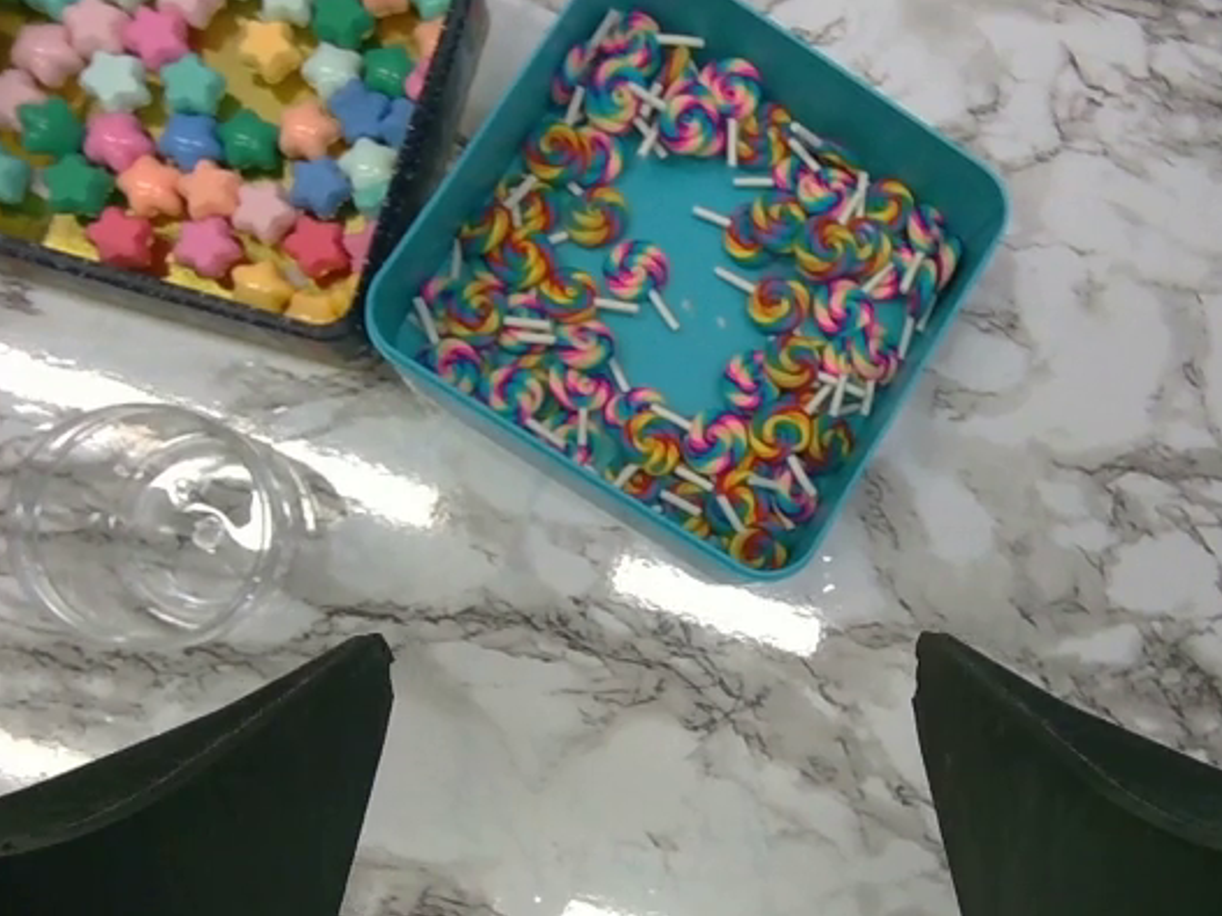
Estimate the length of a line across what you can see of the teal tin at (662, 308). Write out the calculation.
Physical size ≈ 18.9 cm
Endpoints: (556, 473), (824, 58)
Size in the image = √((824 - 556)² + (473 - 58)²) = 494 px
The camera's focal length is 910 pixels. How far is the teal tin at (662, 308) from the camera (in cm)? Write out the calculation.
Distance from the camera = focal length × physical size / size in the image = 910 × 18.9 / 494 = 34.8 cm
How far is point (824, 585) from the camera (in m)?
0.39
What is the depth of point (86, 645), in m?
0.35
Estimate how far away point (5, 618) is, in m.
0.35
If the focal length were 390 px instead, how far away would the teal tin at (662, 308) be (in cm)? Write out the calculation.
Distance from the camera = focal length × physical size / size in the image = 390 × 18.9 / 494 = 14.9 cm
